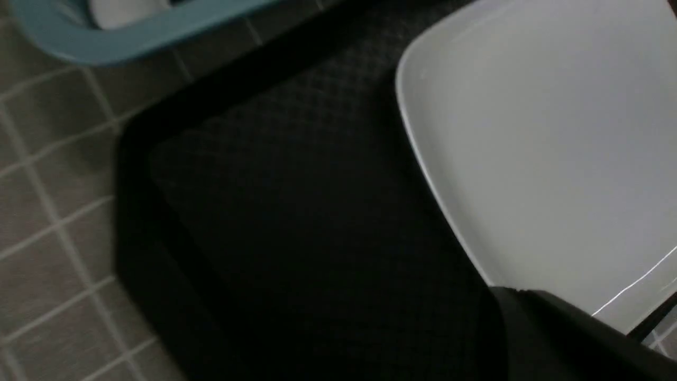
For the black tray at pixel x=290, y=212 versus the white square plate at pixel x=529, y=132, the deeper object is the white square plate.
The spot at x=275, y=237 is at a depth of 0.271 m.
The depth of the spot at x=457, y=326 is 0.292 m.
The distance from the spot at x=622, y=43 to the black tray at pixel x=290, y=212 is 0.277 m.
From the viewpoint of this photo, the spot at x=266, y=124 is 0.280 m away.
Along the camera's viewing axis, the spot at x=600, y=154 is 0.336 m out.
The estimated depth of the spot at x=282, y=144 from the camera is 0.280 m.
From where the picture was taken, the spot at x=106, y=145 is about 0.258 m away.
